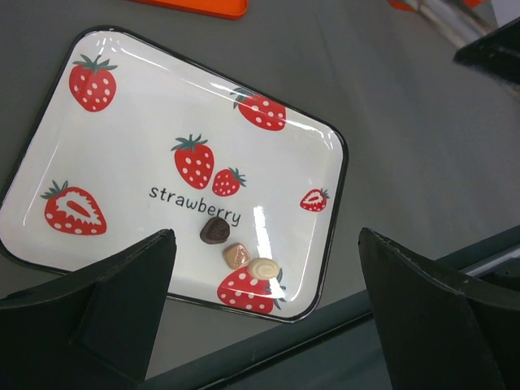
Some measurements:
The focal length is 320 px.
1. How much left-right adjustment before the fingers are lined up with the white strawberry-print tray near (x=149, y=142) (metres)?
Best guess: 0.132 metres left.
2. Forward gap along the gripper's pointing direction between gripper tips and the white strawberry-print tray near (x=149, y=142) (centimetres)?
Approximately 19.1 centimetres.
